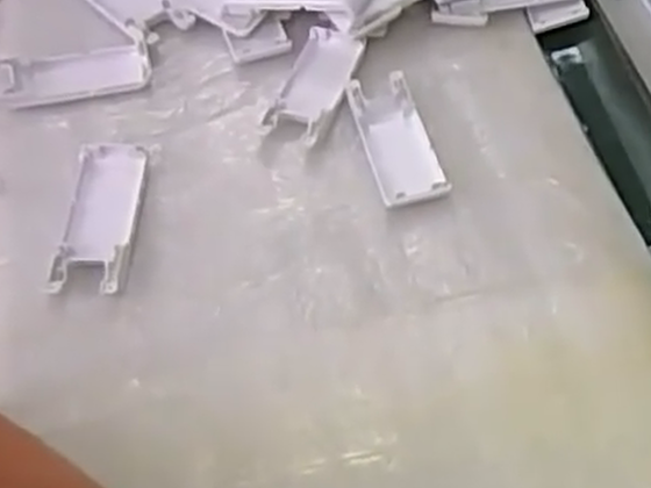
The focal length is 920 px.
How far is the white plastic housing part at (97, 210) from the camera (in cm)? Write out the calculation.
Edge pixels: (140, 147), (102, 294)
Physical span ≈ 8.6 cm
Span in pixels = √((140 − 102)² + (294 − 147)²) = 152 px
Depth = focal length × physical span / span in pixels = 920 × 8.6 / 152 = 52.1 cm
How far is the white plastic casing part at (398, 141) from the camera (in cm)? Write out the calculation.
Edge pixels: (391, 72), (437, 199)
Physical span ≈ 8.3 cm
Span in pixels = √((437 − 391)² + (199 − 72)²) = 135 px
Depth = focal length × physical span / span in pixels = 920 × 8.3 / 135 = 56.6 cm
